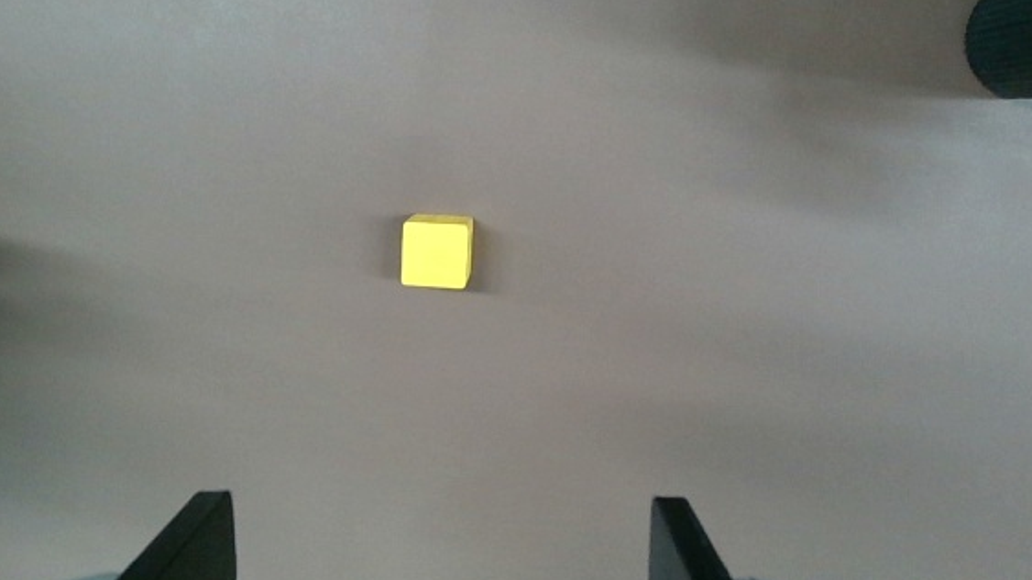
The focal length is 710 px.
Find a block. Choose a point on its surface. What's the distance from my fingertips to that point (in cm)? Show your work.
Where the fingertips would meet: at (449, 514), depth ≈ 16.4 cm
Block: at (437, 239), depth ≈ 53.6 cm
Ahead = object depth - fingertip depth = 53.6 - 16.4 = 37.2 cm
Right of the fingertips ≈ -3.3 cm
Down from the fingertips ≈ -7.2 cm
Distance = √(ahead² + right² + down²) = √(37.2² + (-3.3)² + (-7.2)²) = 38.0 cm
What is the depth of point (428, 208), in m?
0.58
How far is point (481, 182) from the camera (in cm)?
57.8
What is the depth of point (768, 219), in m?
0.57
